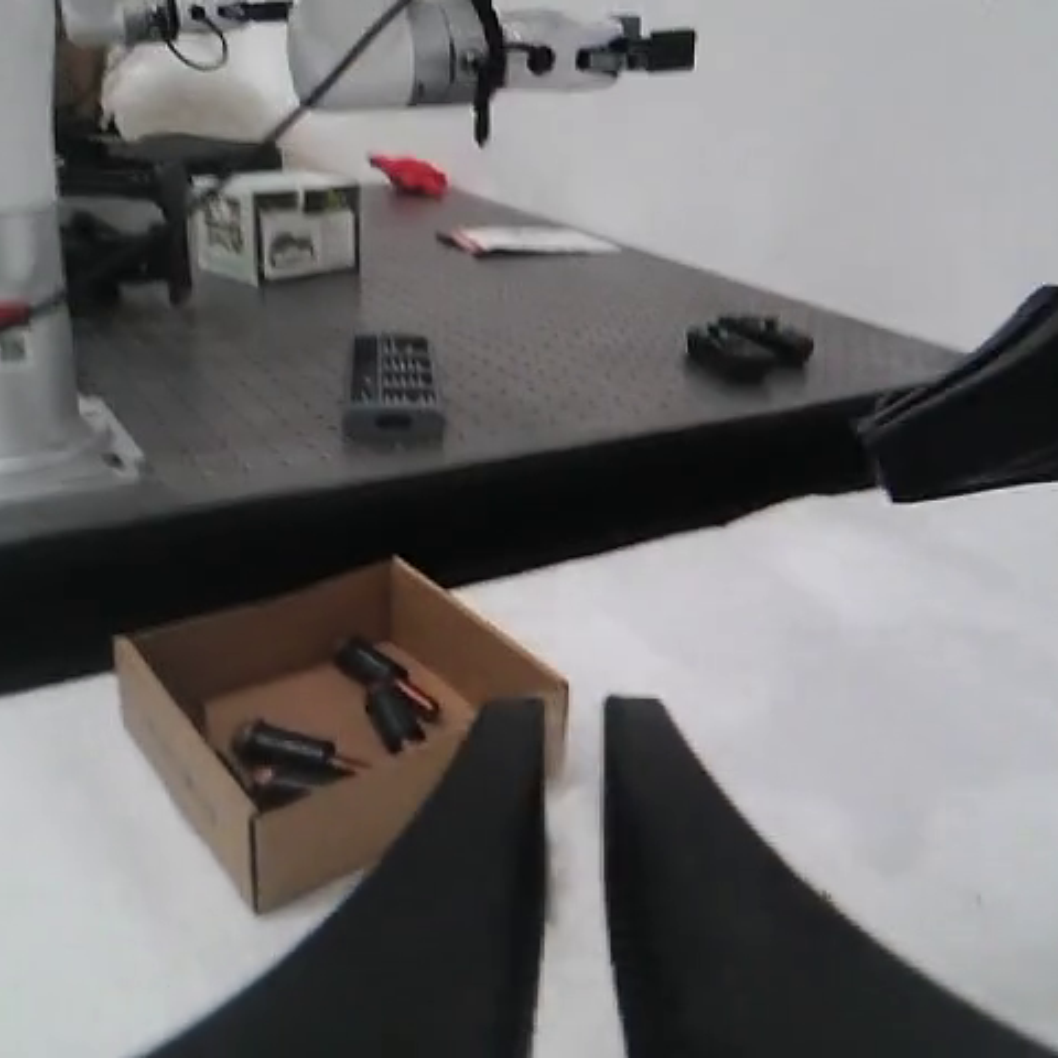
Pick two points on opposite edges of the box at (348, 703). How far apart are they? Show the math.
Actual size ≈ 15.8 cm
Opposite edges: (166, 788), (502, 632)
Size in the image = sqrt((502 - 166)^2 + (788 - 632)^2) = 370 px
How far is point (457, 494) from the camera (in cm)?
69.9
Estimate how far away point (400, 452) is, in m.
0.70
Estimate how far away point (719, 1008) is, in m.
0.06
